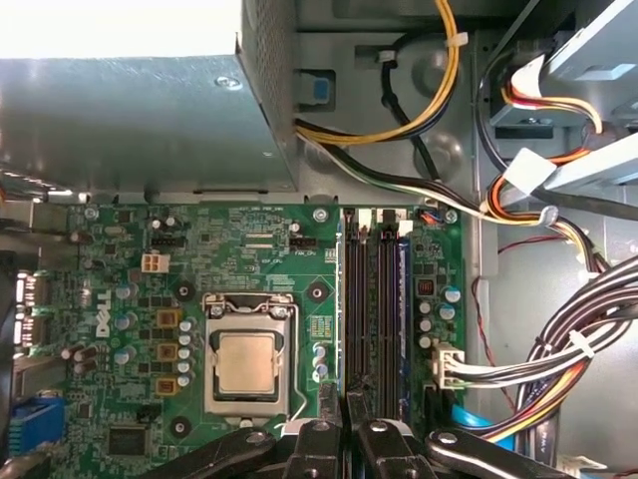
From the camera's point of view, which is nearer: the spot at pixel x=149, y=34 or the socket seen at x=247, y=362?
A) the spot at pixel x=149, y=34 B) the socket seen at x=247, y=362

A

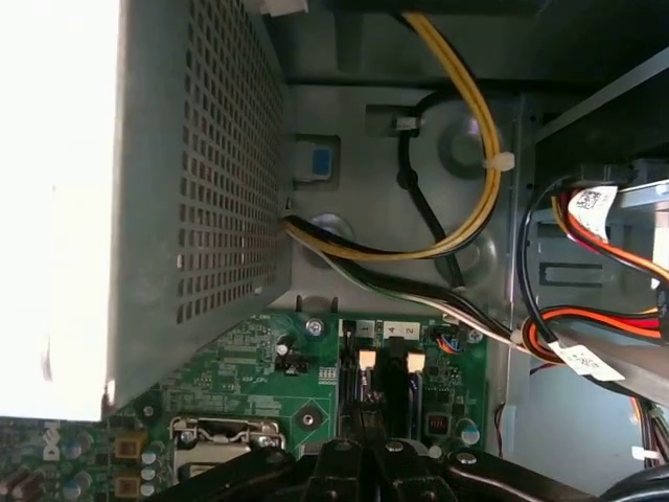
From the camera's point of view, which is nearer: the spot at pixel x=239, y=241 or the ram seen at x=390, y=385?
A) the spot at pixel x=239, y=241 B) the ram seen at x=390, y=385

A

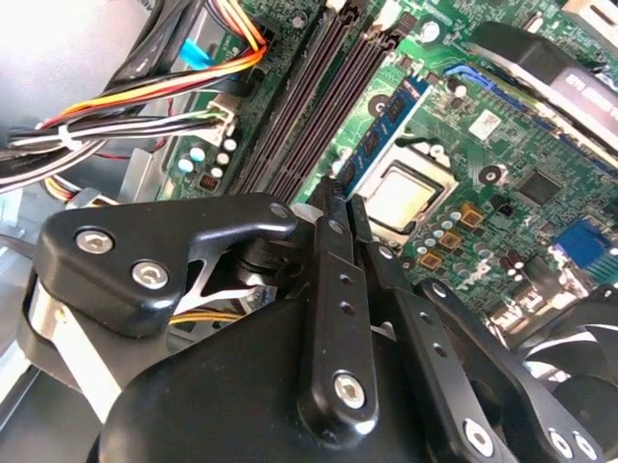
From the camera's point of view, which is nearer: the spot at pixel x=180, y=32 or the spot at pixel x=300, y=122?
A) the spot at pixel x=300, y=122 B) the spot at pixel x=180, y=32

B

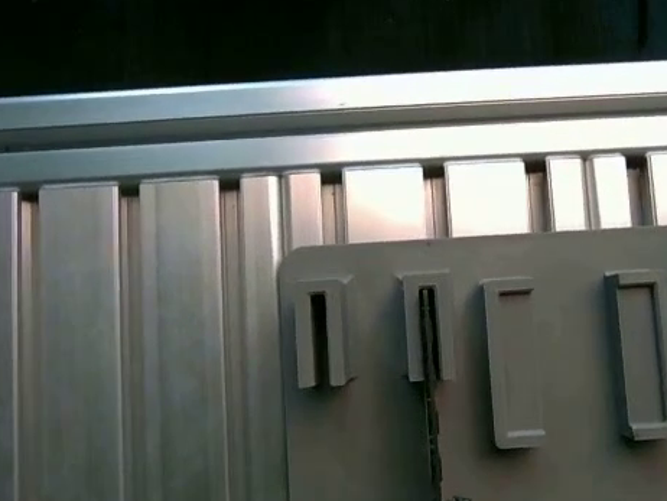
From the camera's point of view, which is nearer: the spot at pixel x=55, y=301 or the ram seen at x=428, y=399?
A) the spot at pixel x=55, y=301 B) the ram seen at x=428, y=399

B

